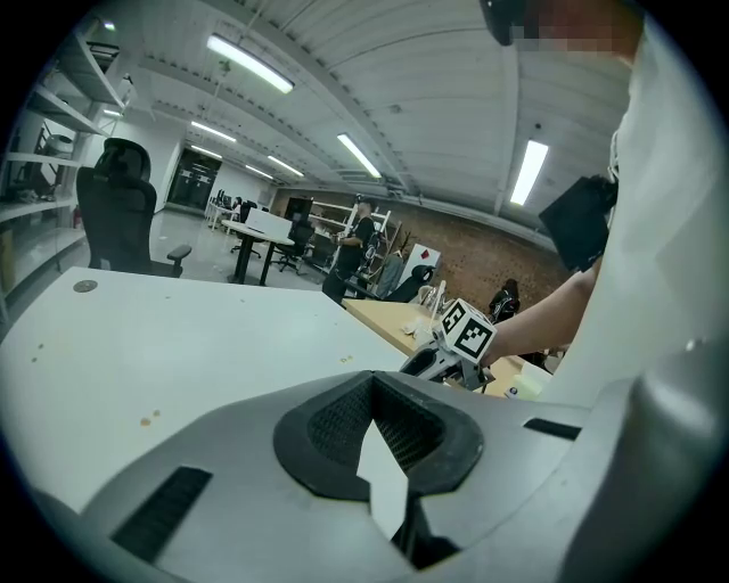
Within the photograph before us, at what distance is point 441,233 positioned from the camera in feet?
11.579

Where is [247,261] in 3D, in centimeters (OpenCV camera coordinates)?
(-149.7, -34.5, 186.7)

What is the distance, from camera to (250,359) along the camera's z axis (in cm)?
23.6

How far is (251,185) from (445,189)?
5.629 metres

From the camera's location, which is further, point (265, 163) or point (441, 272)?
point (265, 163)

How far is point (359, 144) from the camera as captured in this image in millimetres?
2700

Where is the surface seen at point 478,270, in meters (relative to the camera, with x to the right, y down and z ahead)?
(2.219, -0.377, 3.127)

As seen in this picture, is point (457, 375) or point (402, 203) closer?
point (457, 375)

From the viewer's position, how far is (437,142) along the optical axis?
2005 mm

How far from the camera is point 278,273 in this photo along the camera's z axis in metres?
3.015

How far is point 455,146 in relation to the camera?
191.6 centimetres

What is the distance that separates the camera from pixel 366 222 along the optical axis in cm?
177.1

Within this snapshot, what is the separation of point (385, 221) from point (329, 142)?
2099mm

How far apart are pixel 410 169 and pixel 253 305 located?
12.388ft

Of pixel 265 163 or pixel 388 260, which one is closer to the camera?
pixel 388 260

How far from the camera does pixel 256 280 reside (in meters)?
2.300

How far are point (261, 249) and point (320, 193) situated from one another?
8.149 ft
